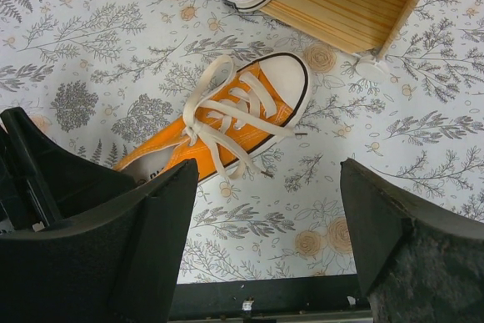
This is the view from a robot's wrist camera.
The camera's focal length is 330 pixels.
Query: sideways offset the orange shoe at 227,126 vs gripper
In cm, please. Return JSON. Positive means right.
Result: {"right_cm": -4.1}
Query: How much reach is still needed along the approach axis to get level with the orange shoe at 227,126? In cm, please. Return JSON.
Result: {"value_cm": 12.4}
